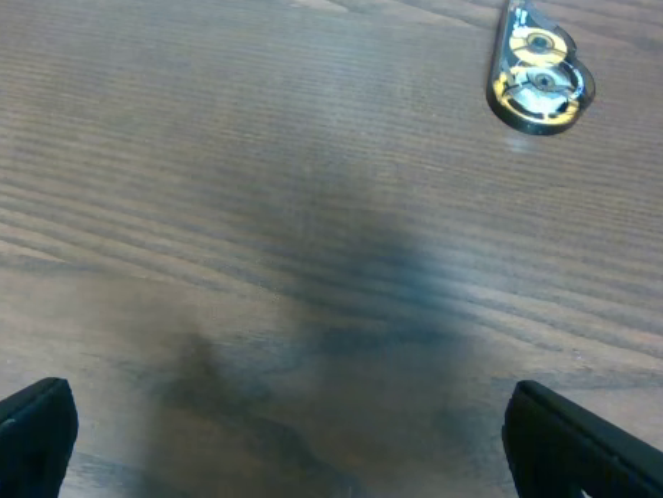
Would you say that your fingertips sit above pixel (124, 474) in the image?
Yes.

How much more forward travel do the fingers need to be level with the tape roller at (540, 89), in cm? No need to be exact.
16 cm along the approach axis.

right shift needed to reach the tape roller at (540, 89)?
Yes

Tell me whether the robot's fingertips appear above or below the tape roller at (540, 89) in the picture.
The robot's fingertips appear below the tape roller at (540, 89) in the picture.

